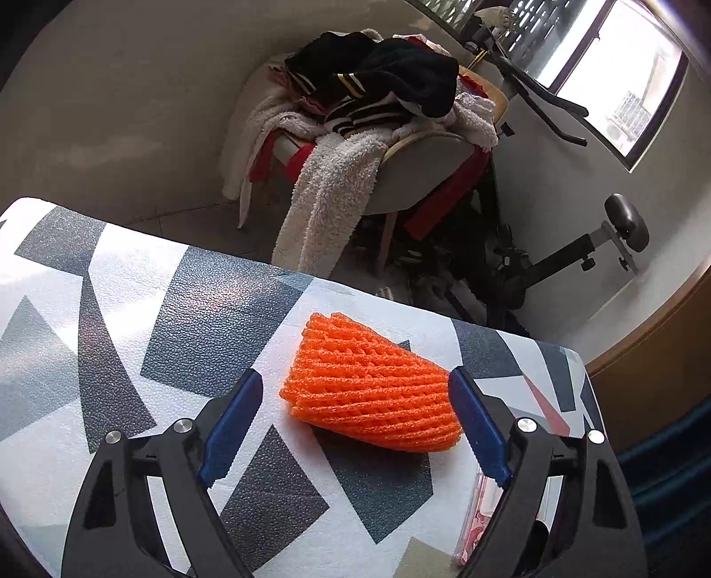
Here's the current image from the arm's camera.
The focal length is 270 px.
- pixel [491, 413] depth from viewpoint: 7.8 centimeters.
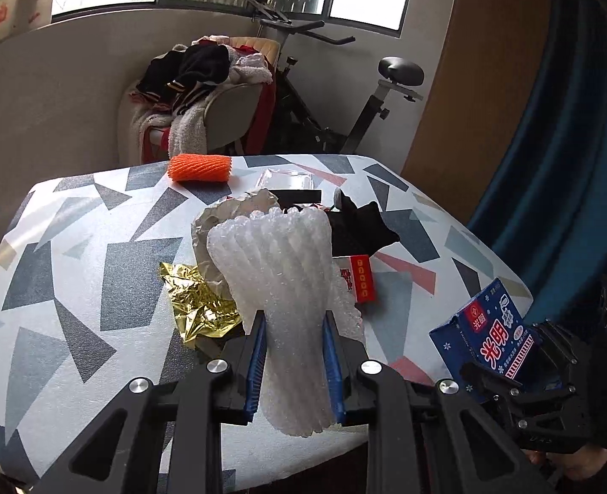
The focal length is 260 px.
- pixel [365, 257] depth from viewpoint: 31.2 centimeters.
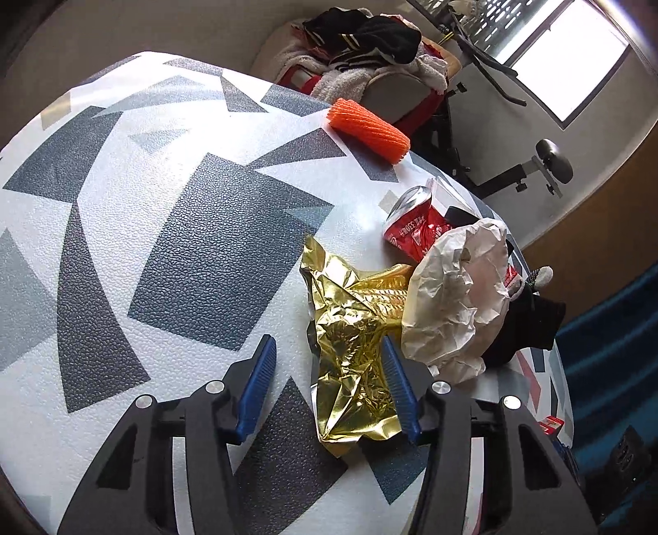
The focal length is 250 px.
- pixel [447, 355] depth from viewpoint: 11.8 centimeters.
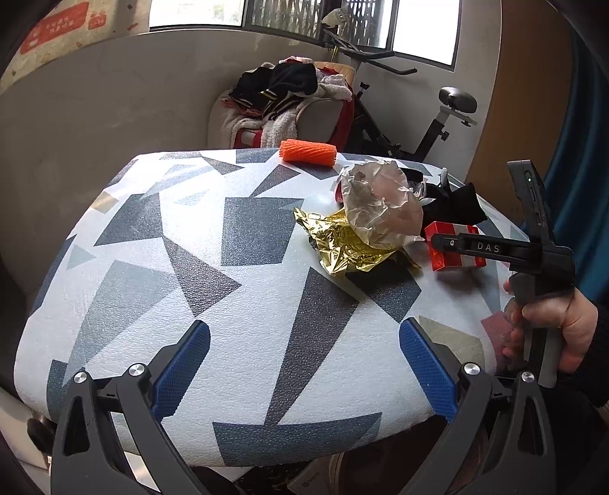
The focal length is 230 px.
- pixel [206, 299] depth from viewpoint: 19.7 centimeters.
